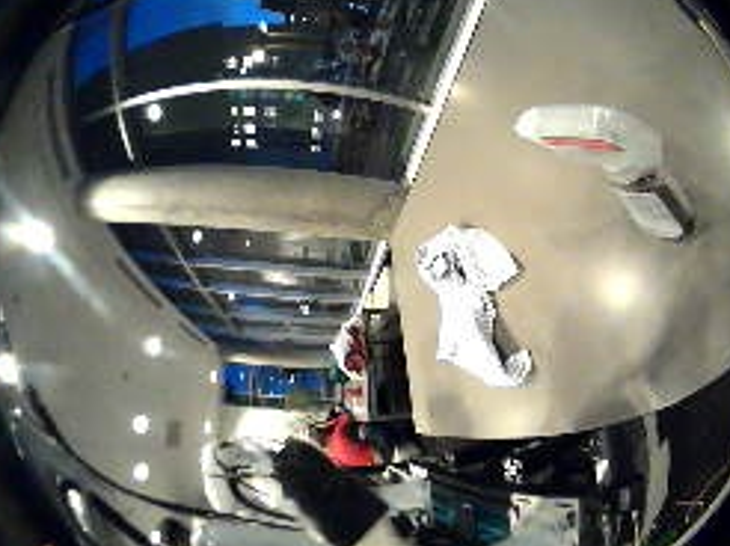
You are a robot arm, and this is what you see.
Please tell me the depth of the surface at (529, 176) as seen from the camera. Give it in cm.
34.3
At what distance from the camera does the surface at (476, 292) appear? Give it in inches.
18.2
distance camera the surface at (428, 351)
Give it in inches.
28.1
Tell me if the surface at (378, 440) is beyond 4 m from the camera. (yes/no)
No
